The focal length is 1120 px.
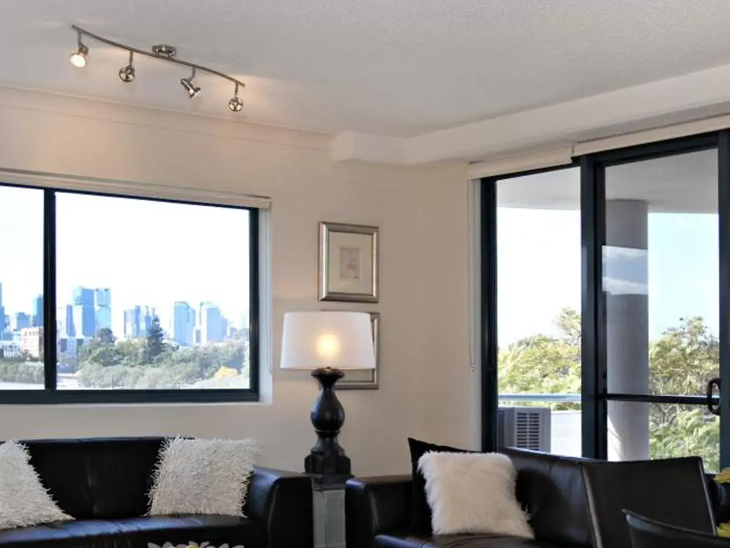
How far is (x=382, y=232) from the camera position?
7.13 m

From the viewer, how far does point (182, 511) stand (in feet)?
18.1

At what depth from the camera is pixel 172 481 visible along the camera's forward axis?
5575 millimetres

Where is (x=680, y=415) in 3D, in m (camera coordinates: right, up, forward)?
(1.68, -0.75, 5.83)

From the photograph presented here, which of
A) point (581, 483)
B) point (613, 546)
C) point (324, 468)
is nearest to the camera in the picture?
point (613, 546)

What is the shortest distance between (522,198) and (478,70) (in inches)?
68.8

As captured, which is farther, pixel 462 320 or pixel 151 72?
pixel 462 320

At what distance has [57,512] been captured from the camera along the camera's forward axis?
5.24 m

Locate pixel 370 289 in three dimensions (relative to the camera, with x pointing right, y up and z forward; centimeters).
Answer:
(4, -10, 701)

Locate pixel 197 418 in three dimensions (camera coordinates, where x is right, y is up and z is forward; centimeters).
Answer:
(-94, -82, 635)

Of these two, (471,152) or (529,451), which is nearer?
(529,451)

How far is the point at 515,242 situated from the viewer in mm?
6955

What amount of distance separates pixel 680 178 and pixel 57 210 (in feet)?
10.9

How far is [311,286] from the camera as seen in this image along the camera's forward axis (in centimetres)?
682

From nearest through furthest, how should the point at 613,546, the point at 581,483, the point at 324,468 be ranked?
the point at 613,546 < the point at 581,483 < the point at 324,468

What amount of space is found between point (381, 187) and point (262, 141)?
864 millimetres

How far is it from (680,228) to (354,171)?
2112mm

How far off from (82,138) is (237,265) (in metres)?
1.20

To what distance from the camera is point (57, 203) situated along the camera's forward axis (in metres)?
6.14

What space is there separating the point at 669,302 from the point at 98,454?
3.07 metres

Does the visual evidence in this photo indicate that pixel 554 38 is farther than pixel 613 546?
Yes

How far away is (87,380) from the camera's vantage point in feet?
20.2

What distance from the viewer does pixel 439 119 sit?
253 inches
